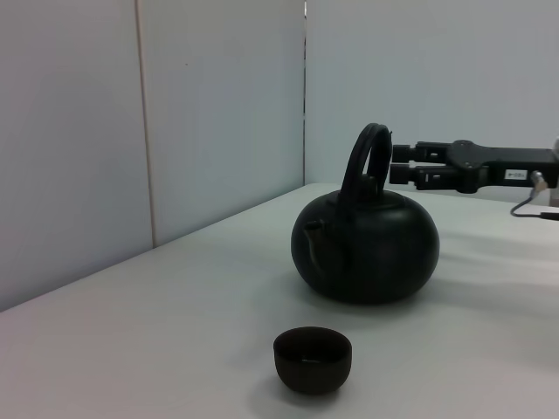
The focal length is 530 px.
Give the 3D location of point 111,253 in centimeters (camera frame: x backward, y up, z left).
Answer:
(-57.7, -4.5, 17.5)

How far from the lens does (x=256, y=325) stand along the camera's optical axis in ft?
1.44

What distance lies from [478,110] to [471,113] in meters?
0.01

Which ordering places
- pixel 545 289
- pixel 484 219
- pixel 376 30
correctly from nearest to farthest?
pixel 545 289
pixel 484 219
pixel 376 30

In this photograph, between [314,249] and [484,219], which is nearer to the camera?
[314,249]

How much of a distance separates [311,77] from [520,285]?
53.6cm

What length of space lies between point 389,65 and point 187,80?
1.187 ft

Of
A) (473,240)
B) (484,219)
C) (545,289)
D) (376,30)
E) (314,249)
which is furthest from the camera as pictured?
(376,30)

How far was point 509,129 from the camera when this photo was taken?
799mm

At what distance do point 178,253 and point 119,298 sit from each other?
0.415ft

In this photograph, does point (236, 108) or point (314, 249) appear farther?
point (236, 108)

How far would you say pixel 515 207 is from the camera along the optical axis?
765mm

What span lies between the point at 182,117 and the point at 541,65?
0.51 m

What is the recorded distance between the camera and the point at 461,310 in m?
0.46

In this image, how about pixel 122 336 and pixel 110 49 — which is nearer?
pixel 122 336

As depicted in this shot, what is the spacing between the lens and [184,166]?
0.66 m

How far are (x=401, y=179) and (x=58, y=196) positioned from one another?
32.5 cm

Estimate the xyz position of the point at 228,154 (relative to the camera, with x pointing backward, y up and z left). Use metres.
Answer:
(-0.745, 0.080, 0.063)

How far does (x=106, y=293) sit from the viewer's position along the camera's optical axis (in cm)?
50.6

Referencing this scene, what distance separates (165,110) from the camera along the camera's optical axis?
621mm

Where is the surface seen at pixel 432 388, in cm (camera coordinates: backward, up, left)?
(-34.8, -11.5, -10.3)

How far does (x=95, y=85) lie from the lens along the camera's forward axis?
20.80 inches

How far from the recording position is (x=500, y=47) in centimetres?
77.3
